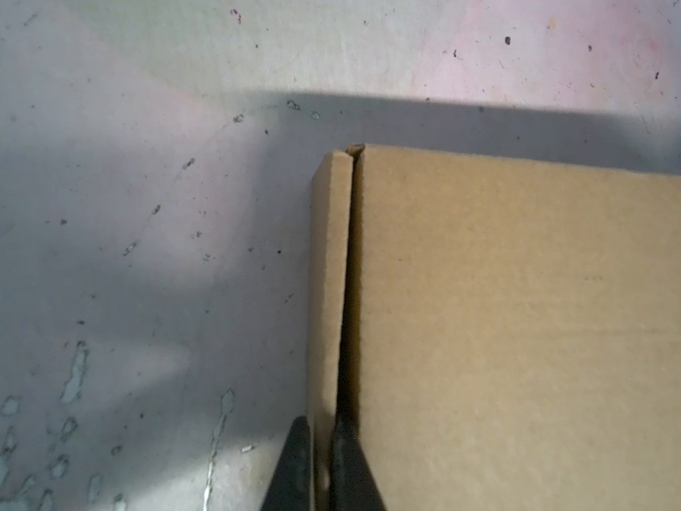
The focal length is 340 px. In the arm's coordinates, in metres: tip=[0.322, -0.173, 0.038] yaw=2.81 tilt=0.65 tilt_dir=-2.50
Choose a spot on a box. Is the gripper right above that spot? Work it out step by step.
Box: pixel (564, 345)
Going straight down, the gripper lands at: (279, 389)
Offset right in the picture ≈ 0.080 m
Offset up in the picture ≈ 0.018 m
Picture right, in the arm's axes = (cos(yaw), sin(yaw)) = (cos(2.81), sin(2.81)) = (-0.946, 0.326)
Picture up, in the arm's axes = (-sin(yaw), cos(yaw)) = (-0.326, -0.946)
Move = offset right × picture right + offset up × picture up = 0.080 × (-0.946, 0.326) + 0.018 × (-0.326, -0.946) = (-0.082, 0.009) m
Target = tip + move = (0.322, -0.173) + (-0.082, 0.009) = (0.240, -0.164) m
Length of the move = √((-0.082)² + 0.009²) = 0.082 m
Lined up (within 0.02 m)? 0.082 ≥ 0.02, so no
